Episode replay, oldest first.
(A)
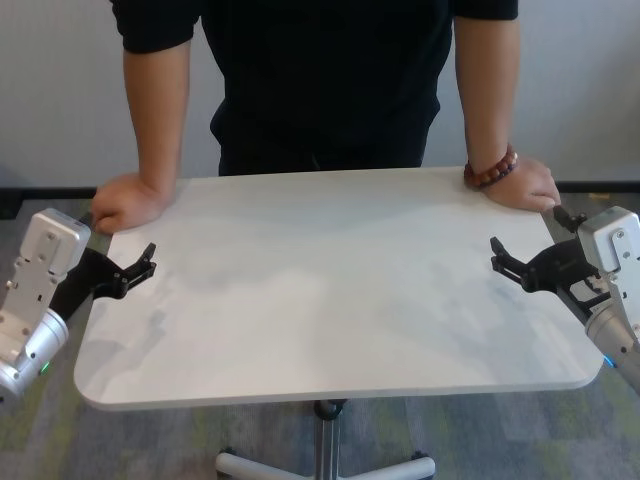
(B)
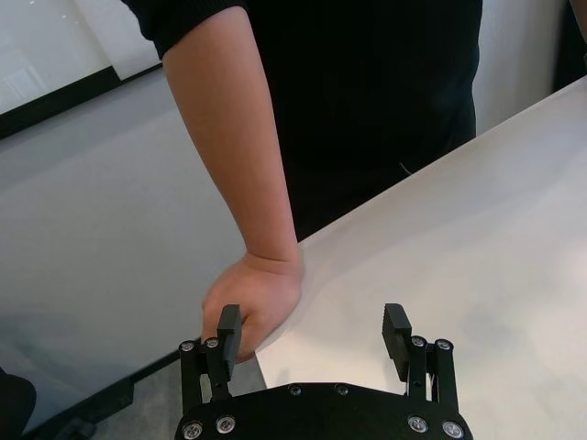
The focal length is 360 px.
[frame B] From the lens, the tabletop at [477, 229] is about 0.316 meters away.
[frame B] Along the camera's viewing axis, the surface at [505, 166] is 0.370 meters out.
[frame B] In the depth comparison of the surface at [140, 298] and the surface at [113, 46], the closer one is the surface at [113, 46].
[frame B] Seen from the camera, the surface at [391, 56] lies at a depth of 0.401 meters.
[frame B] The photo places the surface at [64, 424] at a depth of 1.354 meters.
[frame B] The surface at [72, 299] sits 1.244 meters from the camera.
